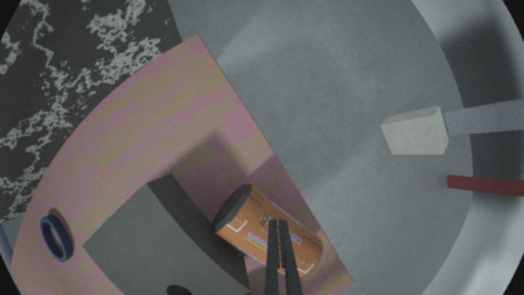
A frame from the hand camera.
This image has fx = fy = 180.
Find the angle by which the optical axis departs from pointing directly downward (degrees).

11

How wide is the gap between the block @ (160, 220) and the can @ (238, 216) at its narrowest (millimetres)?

8

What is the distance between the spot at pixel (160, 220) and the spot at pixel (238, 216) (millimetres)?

71

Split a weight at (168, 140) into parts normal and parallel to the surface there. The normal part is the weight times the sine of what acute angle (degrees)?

90

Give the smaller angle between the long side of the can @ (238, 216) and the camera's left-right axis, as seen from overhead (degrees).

41

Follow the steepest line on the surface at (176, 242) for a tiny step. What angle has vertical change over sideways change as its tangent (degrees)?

0

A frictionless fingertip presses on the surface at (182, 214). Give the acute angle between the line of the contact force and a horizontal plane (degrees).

0

